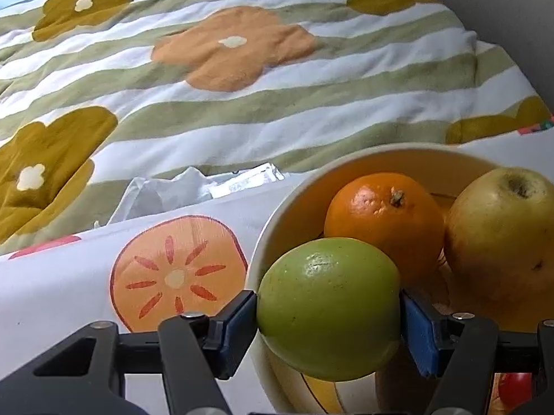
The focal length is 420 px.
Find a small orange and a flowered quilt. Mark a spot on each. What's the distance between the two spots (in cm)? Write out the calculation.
Small orange: pixel (387, 211), depth ≈ 19.2 cm
Flowered quilt: pixel (297, 58), depth ≈ 68.3 cm
Offset in the image plane ≈ 26.6 cm
Depth offset = 68.3 - 19.2 = 49.1 cm
Straight-line distance = √(offset in the image plane² + depth offset²) = √(26.6² + 49.1²) = 55.8 cm
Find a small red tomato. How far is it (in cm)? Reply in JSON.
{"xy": [514, 387], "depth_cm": 16.5}
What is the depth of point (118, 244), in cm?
23.3
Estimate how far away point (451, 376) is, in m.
0.075
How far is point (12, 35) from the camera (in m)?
0.726
